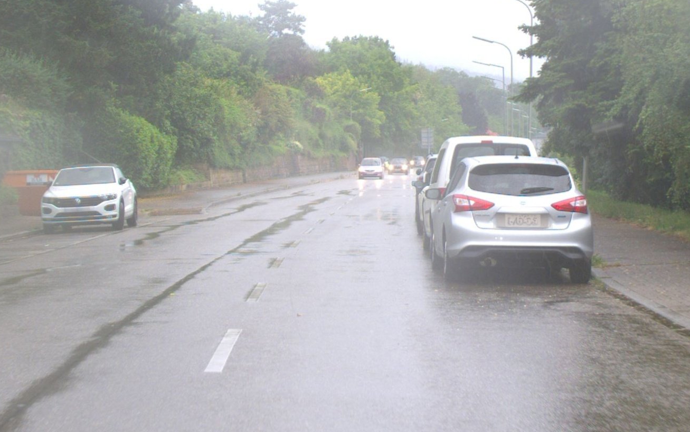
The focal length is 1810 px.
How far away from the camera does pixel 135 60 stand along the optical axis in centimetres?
6538

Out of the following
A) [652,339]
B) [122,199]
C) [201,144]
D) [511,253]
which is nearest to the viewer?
[652,339]

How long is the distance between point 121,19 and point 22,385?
5234 centimetres

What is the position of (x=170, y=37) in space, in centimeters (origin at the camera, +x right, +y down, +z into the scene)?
(-642, -650, 6631)

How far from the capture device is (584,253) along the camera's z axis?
21.2 m

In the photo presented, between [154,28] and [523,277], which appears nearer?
[523,277]

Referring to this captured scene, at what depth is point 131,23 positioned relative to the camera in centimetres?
6322

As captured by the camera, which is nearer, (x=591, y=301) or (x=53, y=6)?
(x=591, y=301)

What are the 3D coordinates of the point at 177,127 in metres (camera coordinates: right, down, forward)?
(-6.31, -3.32, 67.86)

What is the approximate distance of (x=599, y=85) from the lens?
38.5 meters

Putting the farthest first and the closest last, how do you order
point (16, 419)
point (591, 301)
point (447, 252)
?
point (447, 252) > point (591, 301) > point (16, 419)

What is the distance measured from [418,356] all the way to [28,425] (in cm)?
410

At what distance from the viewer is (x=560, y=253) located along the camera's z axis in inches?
831

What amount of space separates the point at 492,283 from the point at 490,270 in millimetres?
152

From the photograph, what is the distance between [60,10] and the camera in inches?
2440

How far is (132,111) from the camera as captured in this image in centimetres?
6325

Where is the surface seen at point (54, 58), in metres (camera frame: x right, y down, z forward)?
(-10.10, -5.42, 62.53)

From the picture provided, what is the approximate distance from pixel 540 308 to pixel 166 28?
44789 mm

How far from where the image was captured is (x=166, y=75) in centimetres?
6769

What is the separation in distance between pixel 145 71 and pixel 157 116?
232 centimetres

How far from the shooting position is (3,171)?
43.6 metres

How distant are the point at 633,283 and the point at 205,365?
9.10 meters

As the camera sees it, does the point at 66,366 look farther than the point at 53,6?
No
